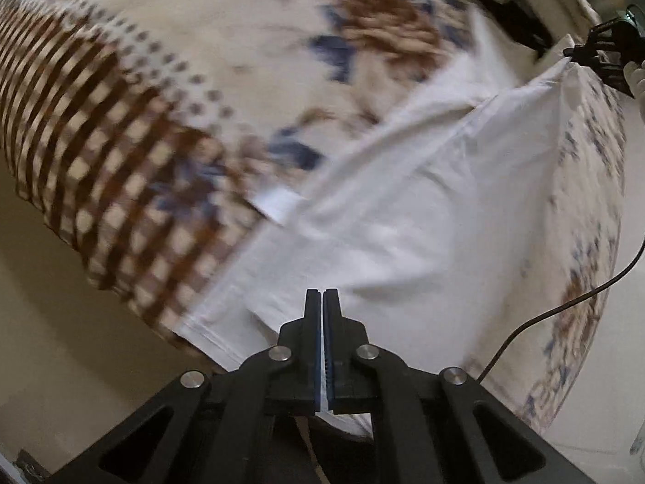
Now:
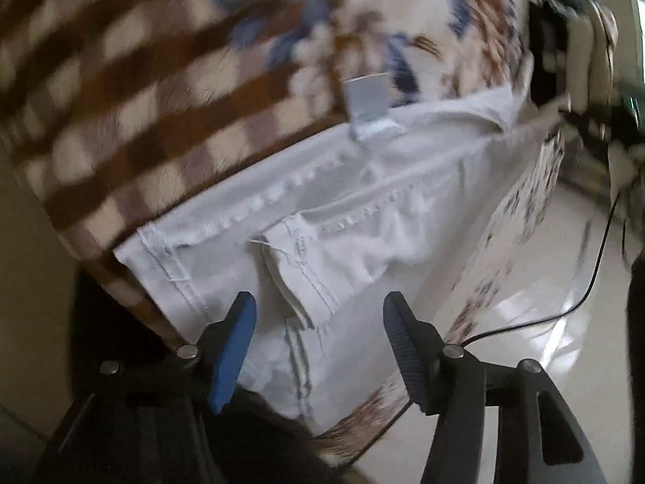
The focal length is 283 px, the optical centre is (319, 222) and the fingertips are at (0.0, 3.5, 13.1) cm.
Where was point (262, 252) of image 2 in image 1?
[253, 315]
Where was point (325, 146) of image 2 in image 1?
[257, 241]
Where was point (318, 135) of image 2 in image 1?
[252, 236]
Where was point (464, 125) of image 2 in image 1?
[402, 142]
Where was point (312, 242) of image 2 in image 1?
[283, 298]
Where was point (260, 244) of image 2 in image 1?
[249, 311]
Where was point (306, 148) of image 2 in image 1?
[245, 248]
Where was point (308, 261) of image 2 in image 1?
[287, 311]
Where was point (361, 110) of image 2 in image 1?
[270, 206]
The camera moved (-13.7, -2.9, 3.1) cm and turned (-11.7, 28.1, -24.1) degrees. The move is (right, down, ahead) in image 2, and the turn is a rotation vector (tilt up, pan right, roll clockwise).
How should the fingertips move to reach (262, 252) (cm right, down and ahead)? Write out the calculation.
In image 1: (253, 315)
Lens distortion: small
With the camera's turn undone = (253, 315) rotated by (11.7, -28.1, 24.1) degrees = (49, 195)
Shift in x = 49 - 262 = -213 px
Pixels from centre = 49 - 319 = -270 px
Depth = (focal length * move right - pixels from centre * move ahead) / shift = (283 * (-13.7) - (-270) * 3.1) / (-213) = (-3877.1 - (-837)) / (-213) = -3040.1 / (-213) = 14.3 cm
Right of the camera = (x - centre x) * depth / focal length = (262 - 319) * 14.3 / 283 = -2.9 cm
Down from the camera = (y - centre y) * depth / focal length = (252 - 222) * 14.3 / 283 = 1.5 cm
From the fingertips = (right, down, depth) - fingertips = (-2.9, 1.5, 14.3) - (0.0, 3.5, 13.1) = (-2.9, -2.0, 1.2) cm
Would closing now pinch that exact spot? no
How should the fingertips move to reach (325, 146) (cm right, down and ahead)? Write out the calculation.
In image 1: (257, 241)
Lens distortion: small
With the camera's turn undone = (257, 241) rotated by (11.7, -28.1, 24.1) degrees = (90, 110)
Shift in x = 90 - 325 = -235 px
Pixels from centre = 90 - 319 = -229 px
Depth = (focal length * move right - pixels from centre * move ahead) / shift = (283 * (-13.7) - (-229) * 3.1) / (-235) = (-3877.1 - (-709.9)) / (-235) = -3167.2 / (-235) = 13.5 cm
Right of the camera = (x - centre x) * depth / focal length = (325 - 319) * 13.5 / 283 = 0.3 cm
Down from the camera = (y - centre y) * depth / focal length = (146 - 222) * 13.5 / 283 = -3.6 cm
From the fingertips = (right, down, depth) - fingertips = (0.3, -3.6, 13.5) - (0.0, 3.5, 13.1) = (0.3, -7.1, 0.4) cm
Would closing now pinch that exact spot? no
